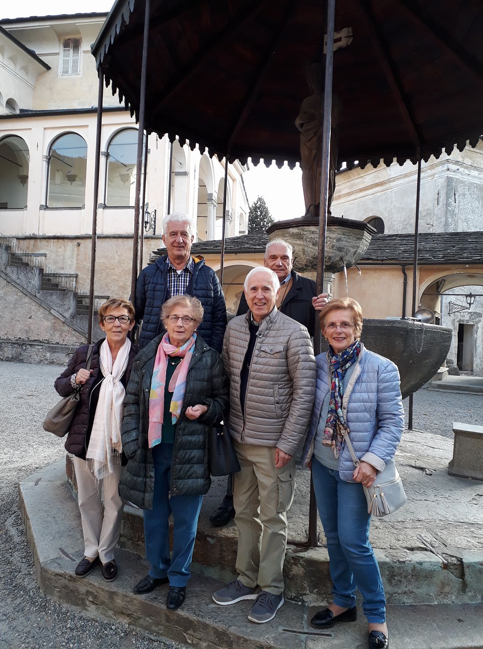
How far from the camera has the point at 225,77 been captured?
16.0 ft

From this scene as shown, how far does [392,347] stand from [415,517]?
1237mm

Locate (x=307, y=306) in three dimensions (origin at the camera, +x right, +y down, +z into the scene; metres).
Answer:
(0.43, -0.12, 2.86)

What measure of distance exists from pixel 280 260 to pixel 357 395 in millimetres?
1120

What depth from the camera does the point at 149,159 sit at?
17.2 meters

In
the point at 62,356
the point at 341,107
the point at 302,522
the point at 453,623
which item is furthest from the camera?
the point at 62,356

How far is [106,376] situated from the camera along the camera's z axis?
2.51 m

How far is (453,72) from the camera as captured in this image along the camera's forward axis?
450cm

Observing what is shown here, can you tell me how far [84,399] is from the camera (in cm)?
252

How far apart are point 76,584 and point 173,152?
17815 millimetres

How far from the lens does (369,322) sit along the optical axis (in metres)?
3.46

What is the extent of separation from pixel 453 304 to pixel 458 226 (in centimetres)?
383

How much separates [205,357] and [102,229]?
16.6 metres

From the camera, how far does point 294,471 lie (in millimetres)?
2361

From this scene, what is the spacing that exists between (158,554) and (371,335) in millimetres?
2172

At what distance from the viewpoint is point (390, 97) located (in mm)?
5000

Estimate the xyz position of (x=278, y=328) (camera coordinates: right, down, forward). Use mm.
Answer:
(196, 20, 2322)

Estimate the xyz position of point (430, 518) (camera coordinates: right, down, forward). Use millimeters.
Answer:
(1250, 1277, 2877)

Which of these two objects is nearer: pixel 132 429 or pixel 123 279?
pixel 132 429

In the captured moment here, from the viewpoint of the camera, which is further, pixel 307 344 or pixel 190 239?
pixel 190 239

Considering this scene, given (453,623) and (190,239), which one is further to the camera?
(190,239)

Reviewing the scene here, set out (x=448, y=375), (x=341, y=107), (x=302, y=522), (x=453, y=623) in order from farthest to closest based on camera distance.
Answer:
(x=448, y=375)
(x=341, y=107)
(x=302, y=522)
(x=453, y=623)

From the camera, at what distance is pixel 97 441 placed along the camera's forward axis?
96.7 inches
